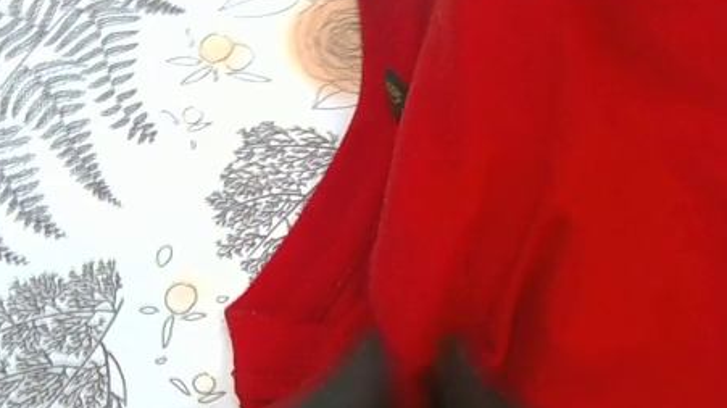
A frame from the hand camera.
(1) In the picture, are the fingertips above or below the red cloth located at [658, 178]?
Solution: Below
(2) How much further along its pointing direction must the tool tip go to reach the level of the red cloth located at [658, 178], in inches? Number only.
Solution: 2.2
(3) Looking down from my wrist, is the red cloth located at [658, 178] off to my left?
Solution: No
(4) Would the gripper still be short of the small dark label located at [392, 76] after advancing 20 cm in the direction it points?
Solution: No
